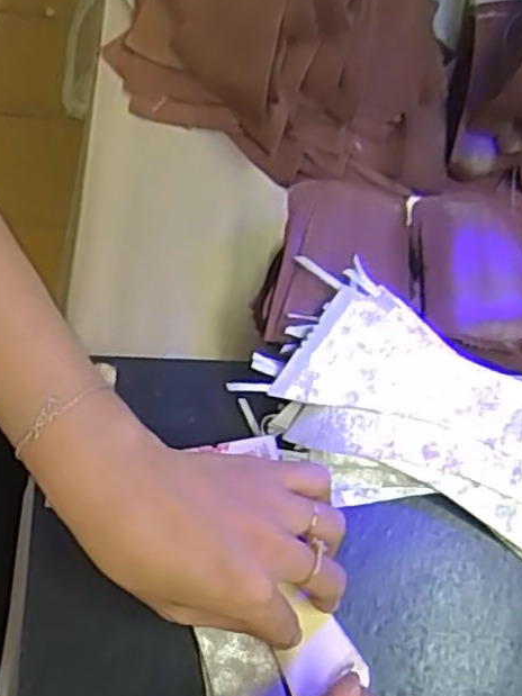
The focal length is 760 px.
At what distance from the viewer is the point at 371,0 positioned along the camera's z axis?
46.9cm

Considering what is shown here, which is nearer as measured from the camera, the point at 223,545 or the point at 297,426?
the point at 223,545

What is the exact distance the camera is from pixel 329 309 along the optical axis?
1.253 ft

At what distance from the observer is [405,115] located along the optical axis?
1.578ft

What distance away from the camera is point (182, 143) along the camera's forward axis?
492mm

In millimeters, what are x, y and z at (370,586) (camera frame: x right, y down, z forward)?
(57, 124, 383)

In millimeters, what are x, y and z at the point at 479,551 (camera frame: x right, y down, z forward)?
(114, 107, 393)

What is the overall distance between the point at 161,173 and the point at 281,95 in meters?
0.085

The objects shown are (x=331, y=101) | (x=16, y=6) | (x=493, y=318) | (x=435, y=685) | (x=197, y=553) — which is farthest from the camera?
(x=16, y=6)

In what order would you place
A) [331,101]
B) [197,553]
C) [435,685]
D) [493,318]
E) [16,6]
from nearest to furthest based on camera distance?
1. [197,553]
2. [435,685]
3. [493,318]
4. [331,101]
5. [16,6]

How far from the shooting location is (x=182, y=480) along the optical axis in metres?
0.312

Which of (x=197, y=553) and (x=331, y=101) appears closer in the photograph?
(x=197, y=553)

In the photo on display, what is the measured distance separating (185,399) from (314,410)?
0.241 ft

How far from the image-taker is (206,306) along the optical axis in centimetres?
44.6

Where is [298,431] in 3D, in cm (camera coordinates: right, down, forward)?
(1.9, 4.3, 38.7)

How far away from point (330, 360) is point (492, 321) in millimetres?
93

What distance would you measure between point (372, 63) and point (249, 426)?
0.227 m

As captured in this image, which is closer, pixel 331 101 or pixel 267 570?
pixel 267 570

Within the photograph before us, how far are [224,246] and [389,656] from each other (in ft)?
0.822

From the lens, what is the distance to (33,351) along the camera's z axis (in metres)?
0.321

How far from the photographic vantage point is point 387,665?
1.212 ft

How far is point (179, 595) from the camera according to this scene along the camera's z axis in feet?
0.995

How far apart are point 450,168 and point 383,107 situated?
0.055 meters
